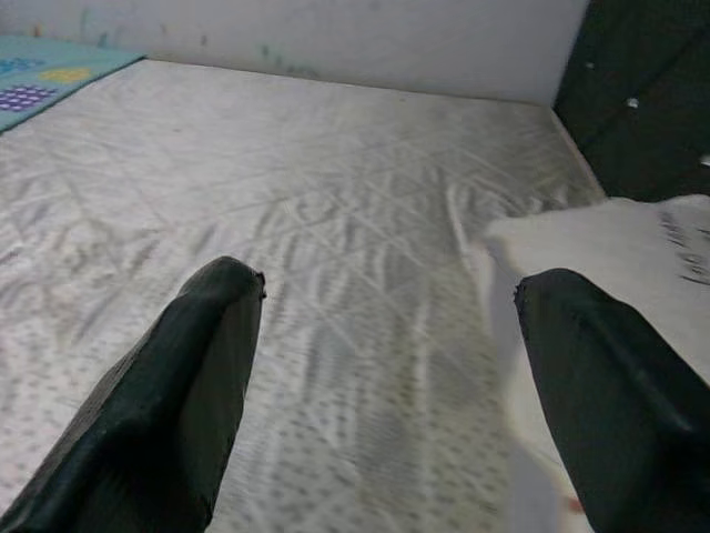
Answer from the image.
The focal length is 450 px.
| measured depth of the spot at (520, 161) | 39 inches |
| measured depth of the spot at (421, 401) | 20 inches |
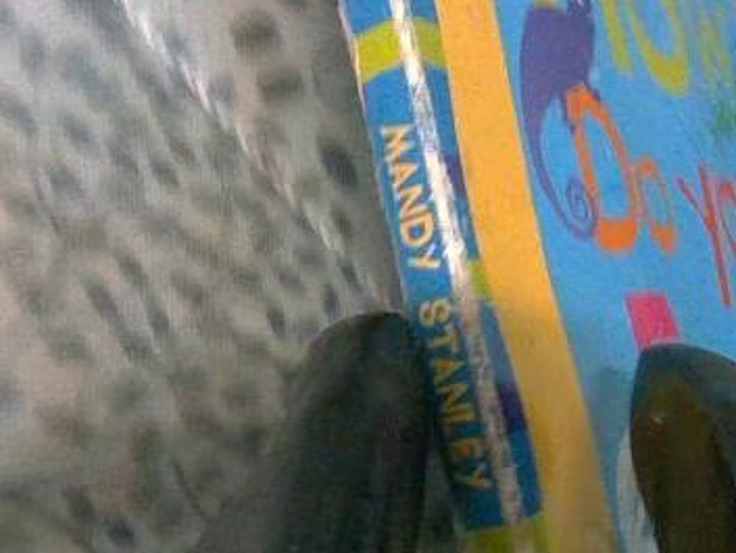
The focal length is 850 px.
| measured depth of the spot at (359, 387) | 3 inches |
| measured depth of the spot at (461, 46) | 4 inches |
